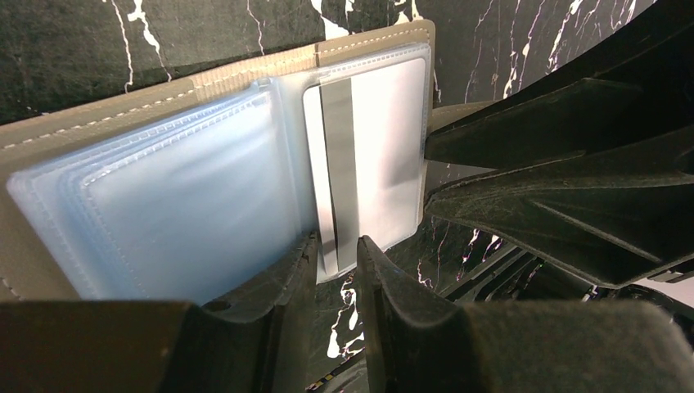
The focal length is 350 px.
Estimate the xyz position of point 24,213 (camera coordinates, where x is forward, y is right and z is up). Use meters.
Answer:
(0.081, -0.073, -0.003)

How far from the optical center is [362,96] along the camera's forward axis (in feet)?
0.41

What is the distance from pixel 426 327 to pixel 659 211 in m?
0.13

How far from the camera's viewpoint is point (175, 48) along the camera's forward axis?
9.2cm

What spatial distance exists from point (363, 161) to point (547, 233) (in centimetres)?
7.9

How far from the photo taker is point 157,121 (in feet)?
0.31

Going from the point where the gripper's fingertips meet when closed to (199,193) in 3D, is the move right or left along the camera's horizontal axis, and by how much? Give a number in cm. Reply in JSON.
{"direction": "left", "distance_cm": 3.9}

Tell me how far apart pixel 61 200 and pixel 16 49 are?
33 millimetres

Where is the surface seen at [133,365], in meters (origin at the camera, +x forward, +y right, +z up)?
(0.030, -0.018, -0.014)

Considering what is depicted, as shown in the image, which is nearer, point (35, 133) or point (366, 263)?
point (35, 133)

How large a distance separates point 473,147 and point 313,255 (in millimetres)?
83

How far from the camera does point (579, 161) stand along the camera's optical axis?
112mm

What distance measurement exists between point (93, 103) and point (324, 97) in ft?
0.21

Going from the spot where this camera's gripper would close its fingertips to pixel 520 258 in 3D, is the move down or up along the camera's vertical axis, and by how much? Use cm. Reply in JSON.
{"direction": "down", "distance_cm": 4.4}

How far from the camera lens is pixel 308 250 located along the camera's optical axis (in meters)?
0.13

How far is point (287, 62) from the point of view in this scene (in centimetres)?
11.2

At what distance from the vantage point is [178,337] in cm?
3.5

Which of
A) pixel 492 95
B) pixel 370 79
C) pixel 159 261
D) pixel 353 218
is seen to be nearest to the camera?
pixel 159 261

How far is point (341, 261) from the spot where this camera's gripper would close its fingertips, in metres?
0.02

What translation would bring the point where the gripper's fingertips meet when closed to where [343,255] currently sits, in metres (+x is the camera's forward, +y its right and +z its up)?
(0.010, 0.004, -0.007)

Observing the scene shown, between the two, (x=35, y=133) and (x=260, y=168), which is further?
(x=260, y=168)

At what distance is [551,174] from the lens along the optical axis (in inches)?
4.51

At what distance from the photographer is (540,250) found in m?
0.14

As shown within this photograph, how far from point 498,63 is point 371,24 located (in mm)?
101

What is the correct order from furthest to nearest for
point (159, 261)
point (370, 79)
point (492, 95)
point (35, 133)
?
point (492, 95) > point (370, 79) > point (159, 261) > point (35, 133)

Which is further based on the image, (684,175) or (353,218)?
(353,218)

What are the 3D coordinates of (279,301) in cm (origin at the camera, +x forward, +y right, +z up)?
(7.9, -1.4, -2.3)
